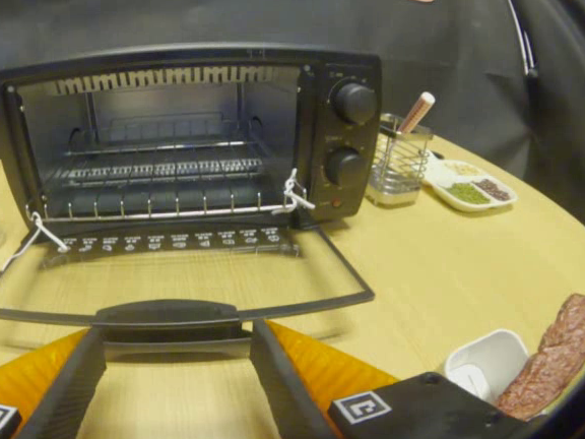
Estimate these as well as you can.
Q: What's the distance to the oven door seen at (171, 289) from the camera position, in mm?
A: 257 mm.
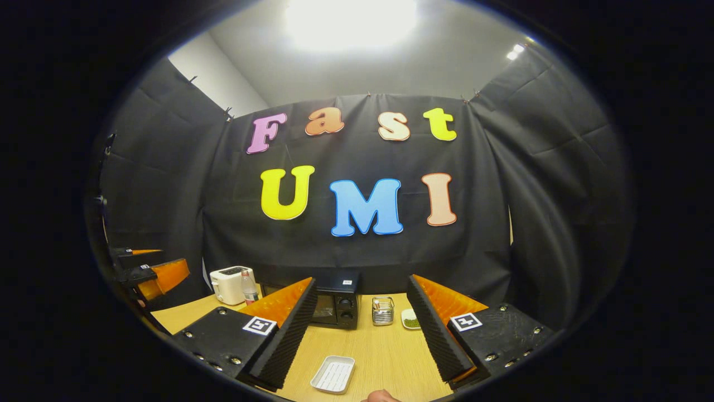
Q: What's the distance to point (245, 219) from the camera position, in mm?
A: 872 mm.
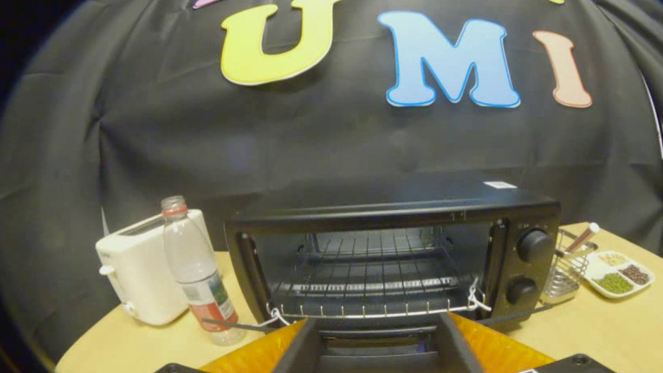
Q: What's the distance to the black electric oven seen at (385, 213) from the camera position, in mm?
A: 222 mm.
